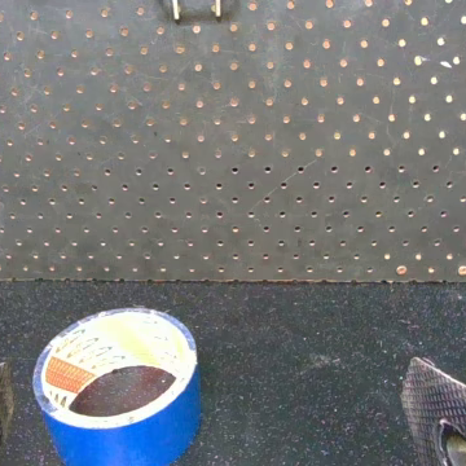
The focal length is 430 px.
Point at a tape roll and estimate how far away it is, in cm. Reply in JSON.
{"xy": [117, 369], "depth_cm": 29.8}
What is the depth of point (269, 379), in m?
0.28
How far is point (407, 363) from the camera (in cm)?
28.8
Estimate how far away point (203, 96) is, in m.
0.31
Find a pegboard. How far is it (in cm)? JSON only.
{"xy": [319, 140], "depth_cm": 31.6}
